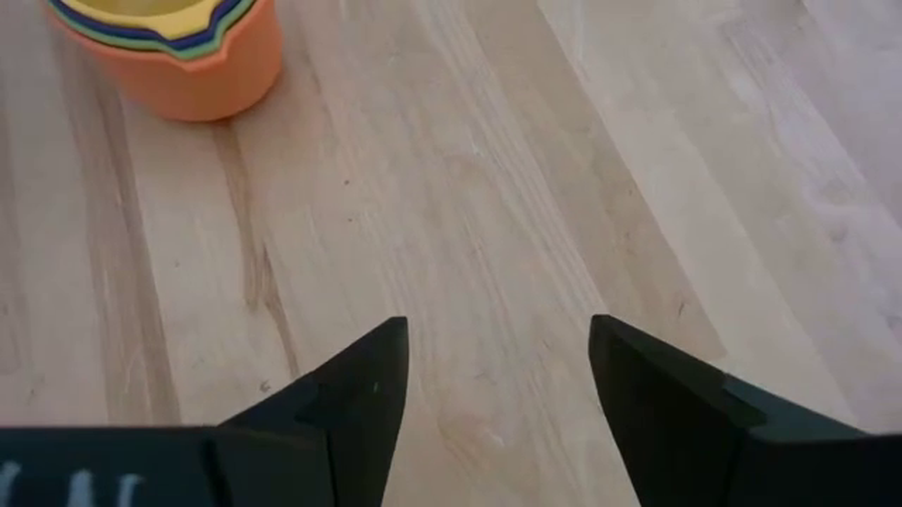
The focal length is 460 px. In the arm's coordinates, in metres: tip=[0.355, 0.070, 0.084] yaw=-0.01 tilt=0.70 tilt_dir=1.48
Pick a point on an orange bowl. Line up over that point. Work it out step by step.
Orange bowl: pixel (205, 89)
Spot straight below the gripper: (463, 370)
Gap right in the image ≈ -0.111 m
Gap up in the image ≈ 0.109 m
Image right, in the arm's axes = (cos(yaw), sin(yaw)) = (cos(-0.01), sin(-0.01)) = (1.000, -0.010)
Image up, in the arm's axes = (-sin(yaw), cos(yaw)) = (0.010, 1.000)
Move = gap right × image right + gap up × image up = -0.111 × (1.000, -0.010) + 0.109 × (0.010, 1.000) = (-0.110, 0.110) m
New position = tip + move = (0.355, 0.070) + (-0.110, 0.110) = (0.245, 0.180) m
Distance to move = √((-0.110)² + 0.110²) = 0.156 m
Lined up before the move (within 0.02 m)? 0.156 ≥ 0.02, so no
